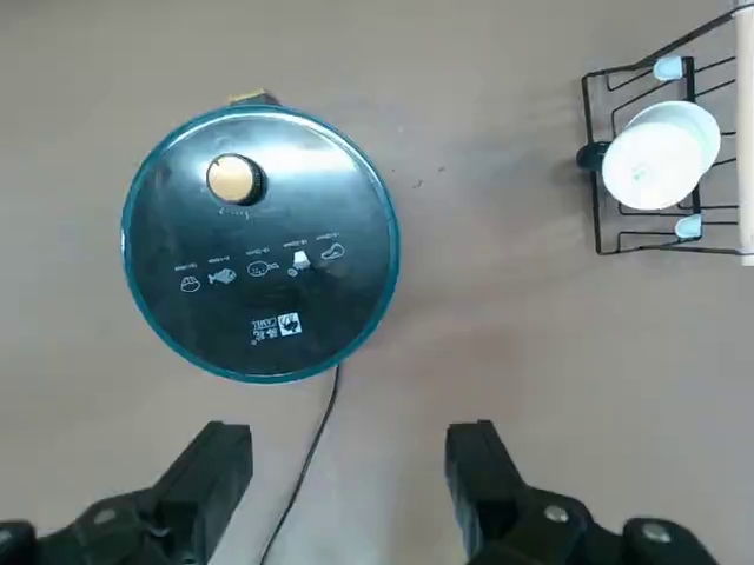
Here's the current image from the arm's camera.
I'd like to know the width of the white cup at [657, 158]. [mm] It's about 85 mm across.
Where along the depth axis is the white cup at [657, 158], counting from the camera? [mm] Depth: 437 mm.
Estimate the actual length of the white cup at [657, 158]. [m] Probably 0.135 m.
